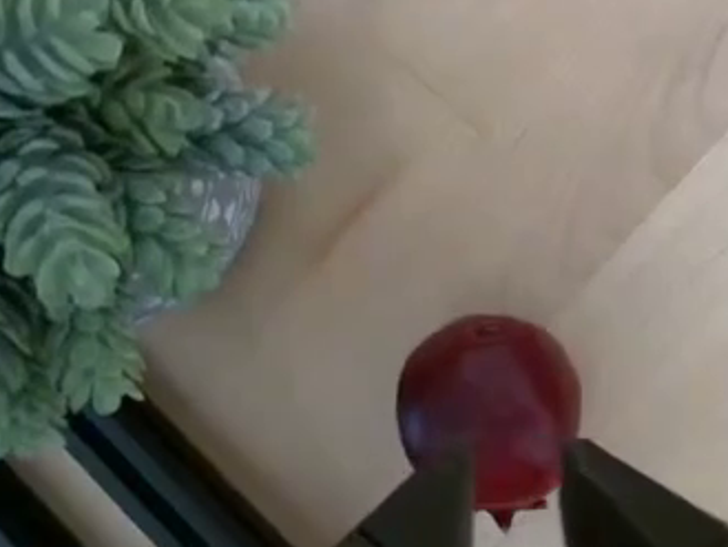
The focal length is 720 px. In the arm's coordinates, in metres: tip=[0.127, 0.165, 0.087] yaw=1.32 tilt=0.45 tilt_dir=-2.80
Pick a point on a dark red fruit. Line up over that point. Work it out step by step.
Dark red fruit: pixel (487, 393)
Going straight down, the gripper lands at: (552, 430)
Error right in the picture ≈ -0.015 m
Error up in the picture ≈ 0.009 m
Picture right, in the arm's axes = (cos(yaw), sin(yaw)) = (cos(1.32), sin(1.32)) = (0.248, 0.969)
Picture up, in the arm's axes = (-sin(yaw), cos(yaw)) = (-0.969, 0.248)
Move = error right · picture right + error up · picture up = -0.015 · (0.248, 0.969) + 0.009 · (-0.969, 0.248) = (-0.012, -0.012) m
Target = tip + move = (0.127, 0.165) + (-0.012, -0.012) = (0.115, 0.153) m
Distance to move = √((-0.012)² + (-0.012)²) = 0.017 m
Lined up before the move (within 0.02 m)? 0.017 < 0.02, so yes
